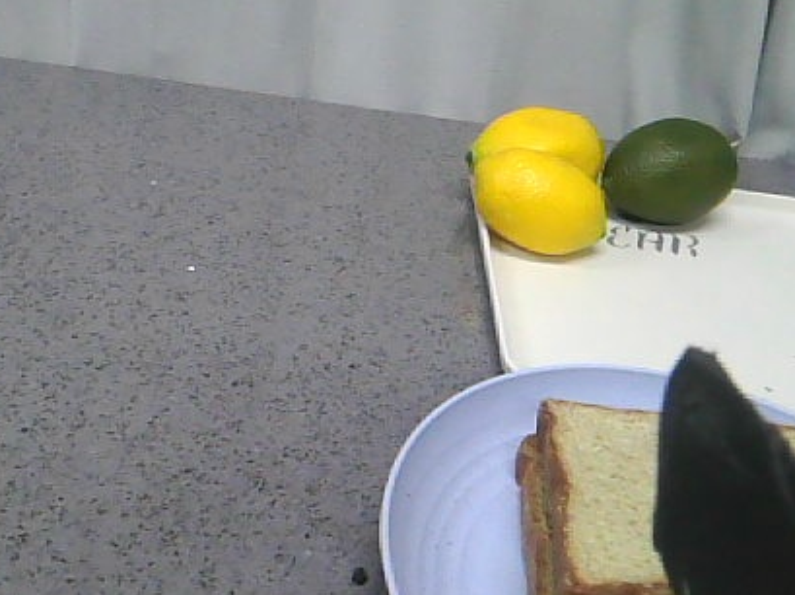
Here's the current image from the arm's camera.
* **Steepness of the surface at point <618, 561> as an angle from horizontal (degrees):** 4°
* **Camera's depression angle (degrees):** 31°
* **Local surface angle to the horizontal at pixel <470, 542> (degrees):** 8°
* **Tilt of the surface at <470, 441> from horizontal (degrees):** 52°
